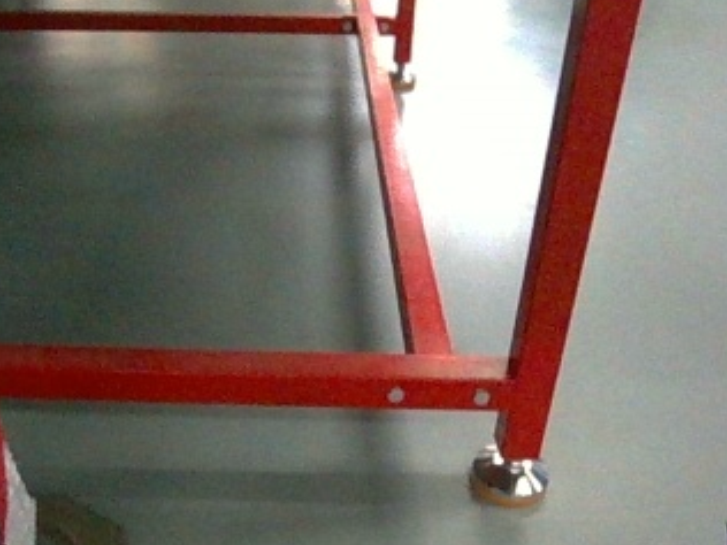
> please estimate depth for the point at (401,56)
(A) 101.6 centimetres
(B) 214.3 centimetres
B
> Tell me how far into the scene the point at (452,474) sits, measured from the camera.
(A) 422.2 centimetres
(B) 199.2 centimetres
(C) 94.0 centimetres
C
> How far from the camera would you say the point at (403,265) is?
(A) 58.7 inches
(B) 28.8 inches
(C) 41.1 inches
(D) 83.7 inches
C
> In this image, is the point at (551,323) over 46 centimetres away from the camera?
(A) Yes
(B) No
A
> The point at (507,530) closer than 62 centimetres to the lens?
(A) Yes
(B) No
B
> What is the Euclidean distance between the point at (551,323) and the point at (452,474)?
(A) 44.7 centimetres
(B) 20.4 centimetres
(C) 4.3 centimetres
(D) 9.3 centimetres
B
